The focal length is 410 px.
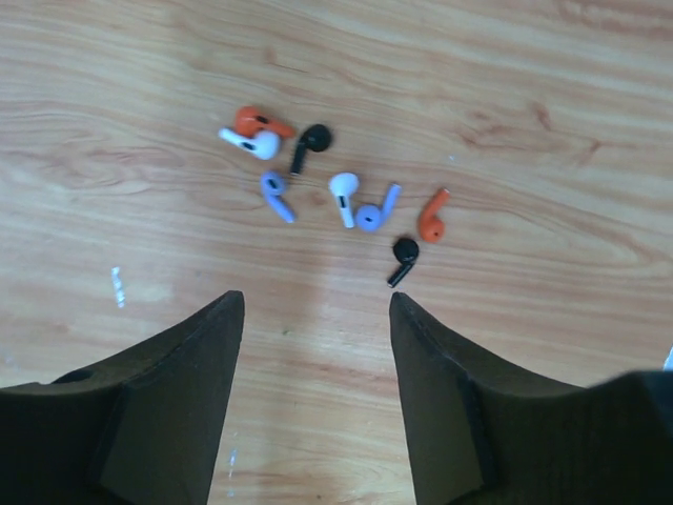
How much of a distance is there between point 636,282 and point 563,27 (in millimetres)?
170

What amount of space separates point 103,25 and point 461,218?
22.9 cm

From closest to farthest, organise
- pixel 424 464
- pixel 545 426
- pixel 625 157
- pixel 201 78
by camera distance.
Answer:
pixel 545 426 < pixel 424 464 < pixel 201 78 < pixel 625 157

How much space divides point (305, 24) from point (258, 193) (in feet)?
0.316

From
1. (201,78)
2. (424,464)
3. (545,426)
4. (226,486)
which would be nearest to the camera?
(545,426)

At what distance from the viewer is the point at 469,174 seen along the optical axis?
0.809 ft

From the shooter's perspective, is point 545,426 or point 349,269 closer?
point 545,426

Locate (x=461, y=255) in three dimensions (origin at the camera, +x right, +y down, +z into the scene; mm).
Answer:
(81, 3, 259)

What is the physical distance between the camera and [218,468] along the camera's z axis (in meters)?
0.291

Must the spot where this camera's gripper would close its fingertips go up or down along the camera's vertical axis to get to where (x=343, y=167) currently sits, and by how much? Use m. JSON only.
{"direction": "up", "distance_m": 0.068}

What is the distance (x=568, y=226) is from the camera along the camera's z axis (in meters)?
0.258

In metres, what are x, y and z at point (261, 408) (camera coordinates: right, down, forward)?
(-0.050, 0.109, 0.280)

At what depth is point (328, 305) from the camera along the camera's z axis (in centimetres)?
26.3

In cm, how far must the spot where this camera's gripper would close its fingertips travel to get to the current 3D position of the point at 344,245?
10.8

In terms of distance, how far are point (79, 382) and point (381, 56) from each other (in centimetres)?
21.7

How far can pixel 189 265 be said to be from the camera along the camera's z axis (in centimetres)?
25.2

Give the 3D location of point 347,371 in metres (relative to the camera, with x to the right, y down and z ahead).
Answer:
(0.010, 0.082, 0.276)

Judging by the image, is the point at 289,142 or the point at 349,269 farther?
the point at 349,269

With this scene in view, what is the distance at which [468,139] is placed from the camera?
9.51 inches

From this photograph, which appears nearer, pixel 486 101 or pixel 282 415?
pixel 486 101

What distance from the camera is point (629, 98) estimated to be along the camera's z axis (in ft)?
0.788

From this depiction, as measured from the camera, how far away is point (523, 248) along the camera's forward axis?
10.26 inches

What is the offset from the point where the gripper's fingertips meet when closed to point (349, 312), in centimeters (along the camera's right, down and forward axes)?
(1.7, 2.1, 11.6)

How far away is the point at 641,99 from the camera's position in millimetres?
241

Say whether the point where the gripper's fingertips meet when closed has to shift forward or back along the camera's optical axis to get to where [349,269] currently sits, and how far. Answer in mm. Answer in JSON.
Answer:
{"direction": "forward", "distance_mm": 109}

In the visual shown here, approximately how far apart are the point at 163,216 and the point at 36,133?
3.22 inches

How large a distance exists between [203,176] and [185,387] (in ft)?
0.561
